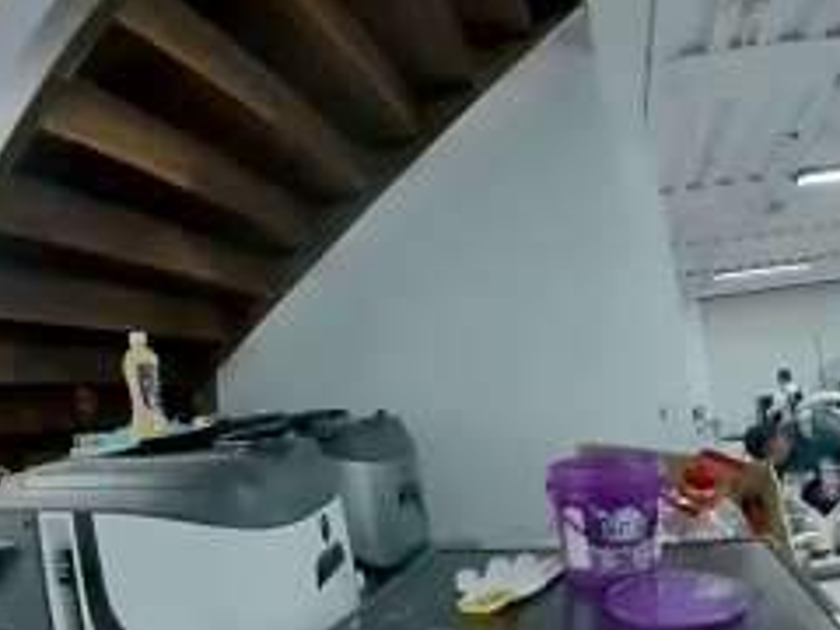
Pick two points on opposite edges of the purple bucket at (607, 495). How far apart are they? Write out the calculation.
Physical size ≈ 13.1 cm
Edge pixels: (558, 521), (656, 521)
Size in the image = 656 - 558 = 98 px
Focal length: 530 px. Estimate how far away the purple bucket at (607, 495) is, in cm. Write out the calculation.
Distance = focal length * physical size / size in the image = 530 * 13.1 / 98 = 70.8 cm
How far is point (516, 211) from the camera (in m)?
1.80
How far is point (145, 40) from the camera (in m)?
0.95
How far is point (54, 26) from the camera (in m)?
0.85
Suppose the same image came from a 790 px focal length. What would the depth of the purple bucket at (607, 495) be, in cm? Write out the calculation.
Distance = focal length * physical size / size in the image = 790 * 13.1 / 98 = 105.6 cm
